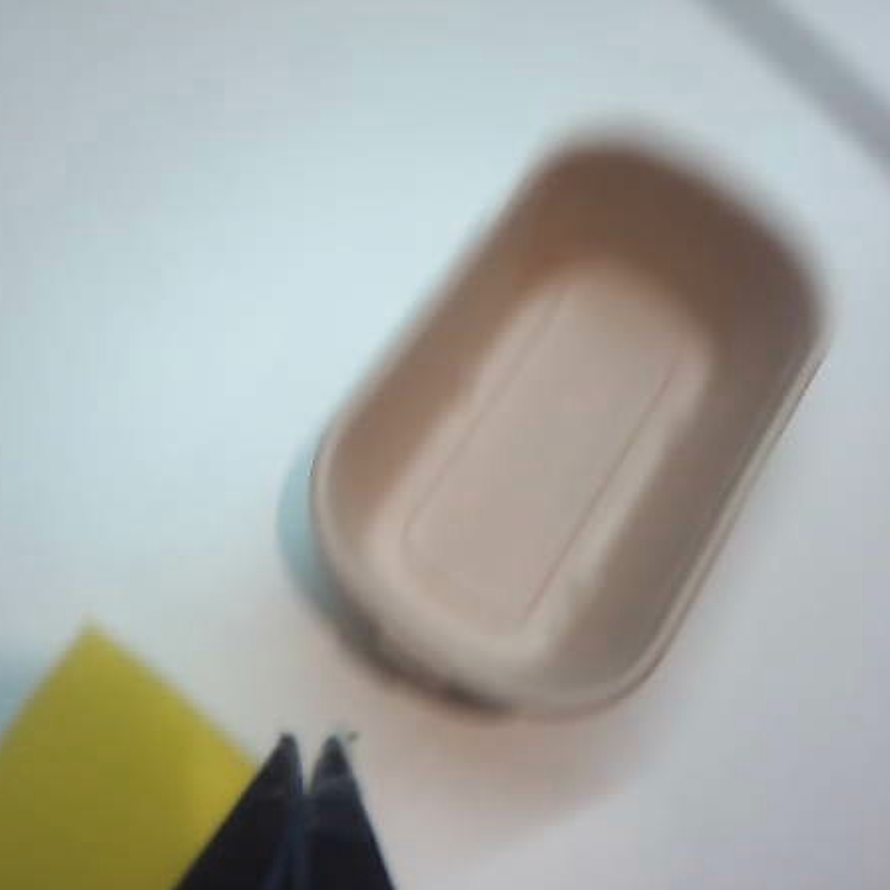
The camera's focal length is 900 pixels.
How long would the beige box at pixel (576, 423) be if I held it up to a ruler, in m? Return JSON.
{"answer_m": 0.198}
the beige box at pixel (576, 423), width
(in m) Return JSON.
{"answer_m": 0.118}
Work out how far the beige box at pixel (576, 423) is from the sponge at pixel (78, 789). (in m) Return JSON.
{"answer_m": 0.198}
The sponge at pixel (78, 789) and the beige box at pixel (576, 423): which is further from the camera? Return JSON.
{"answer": "beige box"}
